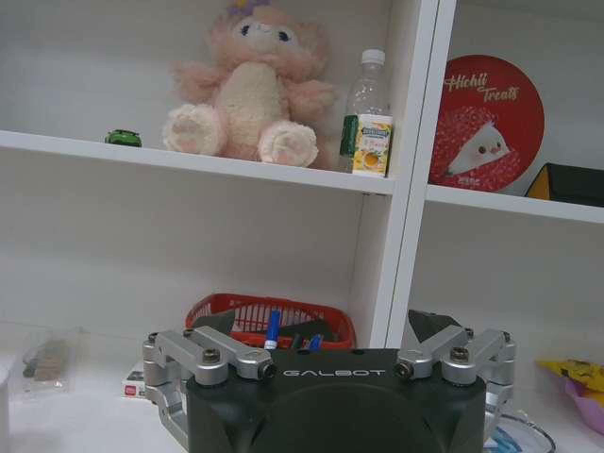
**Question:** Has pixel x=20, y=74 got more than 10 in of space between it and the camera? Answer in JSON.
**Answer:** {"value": true}

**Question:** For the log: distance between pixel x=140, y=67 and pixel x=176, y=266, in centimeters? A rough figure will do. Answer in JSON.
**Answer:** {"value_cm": 36}

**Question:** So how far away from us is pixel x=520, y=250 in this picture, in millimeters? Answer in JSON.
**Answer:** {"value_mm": 681}

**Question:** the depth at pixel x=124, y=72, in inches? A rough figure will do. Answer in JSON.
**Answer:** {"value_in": 26}

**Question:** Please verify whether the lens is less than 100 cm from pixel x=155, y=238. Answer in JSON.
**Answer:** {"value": true}

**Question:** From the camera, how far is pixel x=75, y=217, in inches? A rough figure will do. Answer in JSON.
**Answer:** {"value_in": 27}

